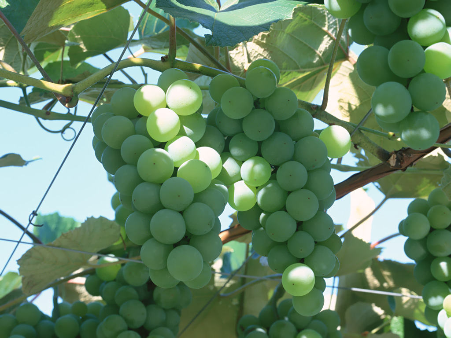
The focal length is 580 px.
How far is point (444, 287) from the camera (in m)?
0.431
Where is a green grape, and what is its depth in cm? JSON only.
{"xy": [391, 101], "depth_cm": 29.7}
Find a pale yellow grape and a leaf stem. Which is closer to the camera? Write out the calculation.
Pale yellow grape: at (184, 97), depth ≈ 32.1 cm
Leaf stem: at (331, 64), depth ≈ 37.3 cm
Compare the depths: 32.1 < 37.3
Answer: pale yellow grape
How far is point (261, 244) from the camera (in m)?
0.345
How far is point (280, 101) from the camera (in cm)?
33.1
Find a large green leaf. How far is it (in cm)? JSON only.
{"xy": [64, 261], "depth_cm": 49.7}
